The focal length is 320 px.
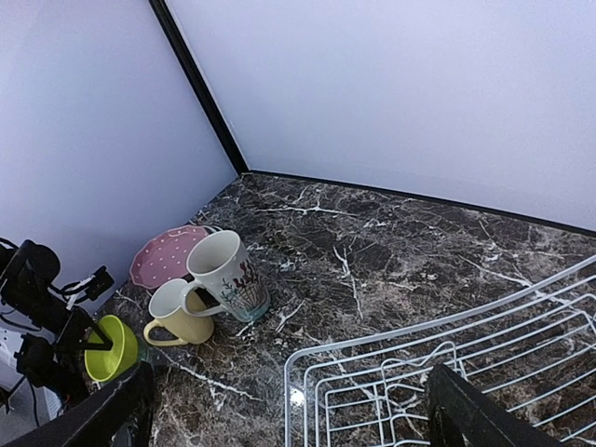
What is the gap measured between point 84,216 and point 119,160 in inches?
6.65

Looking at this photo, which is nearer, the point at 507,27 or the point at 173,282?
the point at 507,27

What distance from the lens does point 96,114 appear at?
656 millimetres

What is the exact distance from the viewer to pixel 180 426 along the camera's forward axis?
0.400 m

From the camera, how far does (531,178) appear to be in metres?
0.426

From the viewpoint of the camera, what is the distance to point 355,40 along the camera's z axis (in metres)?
0.482

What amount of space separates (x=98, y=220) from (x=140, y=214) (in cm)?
12.1

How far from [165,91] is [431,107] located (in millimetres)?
673

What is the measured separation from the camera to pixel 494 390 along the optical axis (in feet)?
0.953

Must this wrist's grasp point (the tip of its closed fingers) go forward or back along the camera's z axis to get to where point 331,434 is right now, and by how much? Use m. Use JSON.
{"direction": "forward", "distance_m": 0.238}

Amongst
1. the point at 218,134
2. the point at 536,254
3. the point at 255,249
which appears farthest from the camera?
the point at 218,134

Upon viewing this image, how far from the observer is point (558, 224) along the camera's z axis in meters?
0.417

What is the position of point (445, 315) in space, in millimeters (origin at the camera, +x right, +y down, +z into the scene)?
(218, 126, 397)

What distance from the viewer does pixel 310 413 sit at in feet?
1.191

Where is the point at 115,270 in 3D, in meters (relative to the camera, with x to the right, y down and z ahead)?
(-0.472, 0.125, 0.771)

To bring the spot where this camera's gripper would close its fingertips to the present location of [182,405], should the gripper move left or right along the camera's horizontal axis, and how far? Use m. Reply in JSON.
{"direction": "left", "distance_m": 0.169}

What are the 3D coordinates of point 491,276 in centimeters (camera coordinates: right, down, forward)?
(30.1, 7.7, 40.8)

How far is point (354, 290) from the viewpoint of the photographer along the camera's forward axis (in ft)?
1.614

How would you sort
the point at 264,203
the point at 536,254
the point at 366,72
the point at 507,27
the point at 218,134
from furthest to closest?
1. the point at 218,134
2. the point at 264,203
3. the point at 366,72
4. the point at 536,254
5. the point at 507,27

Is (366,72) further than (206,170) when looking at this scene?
No

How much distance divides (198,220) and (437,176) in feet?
1.986

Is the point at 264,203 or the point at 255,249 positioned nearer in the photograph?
the point at 255,249

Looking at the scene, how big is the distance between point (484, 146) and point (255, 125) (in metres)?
0.573

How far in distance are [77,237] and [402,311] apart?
74.3 cm

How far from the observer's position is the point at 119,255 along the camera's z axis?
2.539 feet

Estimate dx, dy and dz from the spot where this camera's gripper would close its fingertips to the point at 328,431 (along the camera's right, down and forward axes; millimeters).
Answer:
(48, 204, 242)

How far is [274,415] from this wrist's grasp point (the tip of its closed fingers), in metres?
0.348
